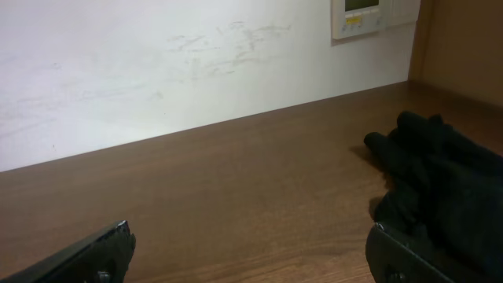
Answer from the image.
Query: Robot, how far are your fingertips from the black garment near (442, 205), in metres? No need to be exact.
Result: From the fingertips, the distance to the black garment near (442, 205) comes to 0.26 metres.
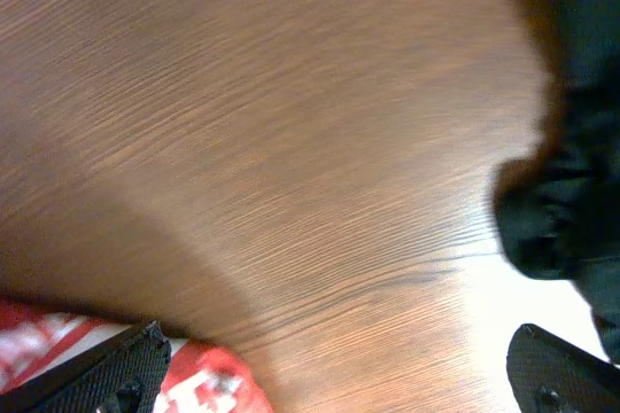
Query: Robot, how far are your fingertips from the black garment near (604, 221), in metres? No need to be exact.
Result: From the fingertips, the distance to the black garment near (604, 221) comes to 0.22 metres.
